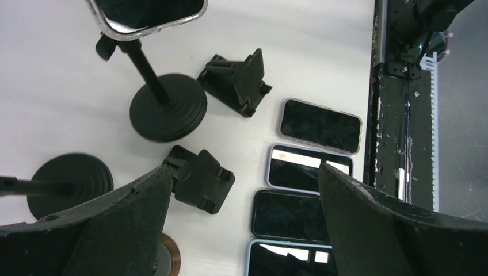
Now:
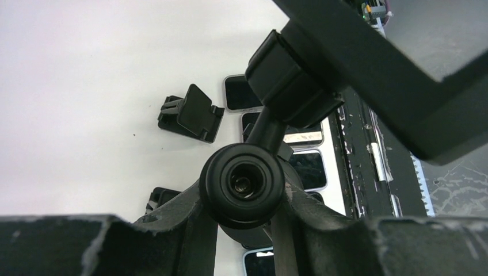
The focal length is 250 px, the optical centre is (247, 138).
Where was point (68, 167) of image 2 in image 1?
[82, 92]
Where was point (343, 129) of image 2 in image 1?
[377, 147]
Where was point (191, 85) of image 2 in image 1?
[258, 50]
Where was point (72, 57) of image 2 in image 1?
out of view
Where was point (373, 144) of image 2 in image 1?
[400, 170]
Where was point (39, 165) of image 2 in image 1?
[49, 79]
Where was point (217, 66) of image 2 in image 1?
[273, 43]
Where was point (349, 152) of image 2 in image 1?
[377, 170]
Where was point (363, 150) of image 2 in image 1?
[390, 172]
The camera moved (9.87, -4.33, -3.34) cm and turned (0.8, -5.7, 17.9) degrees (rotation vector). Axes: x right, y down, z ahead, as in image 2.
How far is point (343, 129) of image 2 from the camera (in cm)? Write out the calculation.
In image 1: (377, 147)
Lens distortion: small
With the camera's turn undone = (377, 147) rotated by (-0.8, 5.7, -17.9) degrees = (407, 104)
Disparity in x = 407 − 343 = 64 px
Pixels from centre = 407 − 247 = 160 px
Depth = (focal length × move right − pixels from centre × move ahead) / disparity = (250 × 9.87 − 160 × (-3.34)) / 64 = (2467.5 − (-534.4)) / 64 = 3001.9 / 64 = 46.9 cm
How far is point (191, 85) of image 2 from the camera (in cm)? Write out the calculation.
In image 1: (258, 50)
Lens distortion: small
With the camera's turn undone = (258, 50) rotated by (-0.8, 5.7, -17.9) degrees = (255, 51)
Disparity in x = 255 − 191 = 64 px
Pixels from centre = 255 − 247 = 8 px
Depth = (focal length × move right − pixels from centre × move ahead) / disparity = (250 × 9.87 − 8 × (-3.34)) / 64 = (2467.5 − (-26.72)) / 64 = 2494.22 / 64 = 39.0 cm
